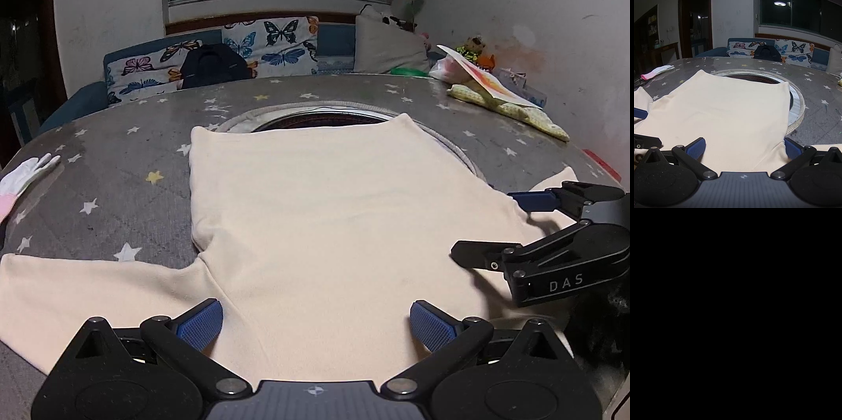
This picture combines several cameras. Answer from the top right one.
**Question:** distance camera the shirt at pixel 728,112
(in metres)
**Answer:** 0.22

**Question:** How far apart are the shirt at pixel 728,112 and the point at 688,27 in real space, point to point (metres)?
**Answer:** 2.95

**Question:** Which one is farther, camera-wise: the point at 688,27 or the point at 837,74?
**Answer:** point at 688,27

**Question:** How far from the camera would you say the point at 720,28 is (metres)?
**Answer:** 1.84

